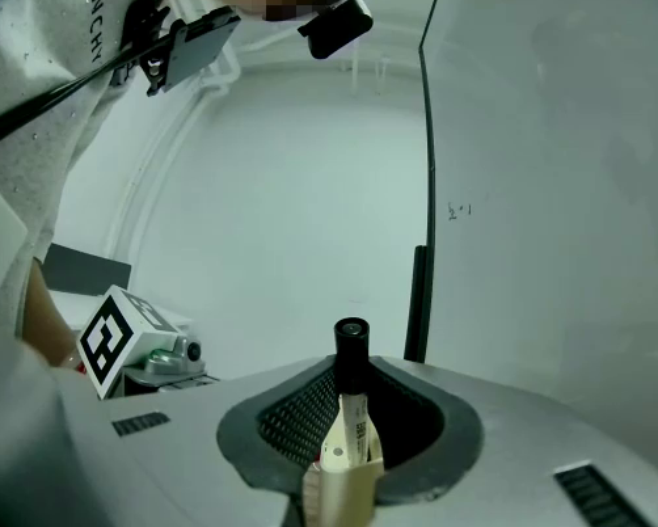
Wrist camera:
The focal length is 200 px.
Which is closer: the whiteboard marker @ 349,345, the surface at 473,336?
The whiteboard marker @ 349,345.
In this picture, how far from the camera is the surface at 488,104 in centimetres? Roughly is fine. Write numbers in words.
Thirteen centimetres.
What's the distance to the surface at 497,243 from the camera position in centimetres? Roughly is fine. Write numbers in words.
Thirteen centimetres.
Which would the camera see as farther away: the surface at 441,201 or the surface at 311,323?
The surface at 311,323.
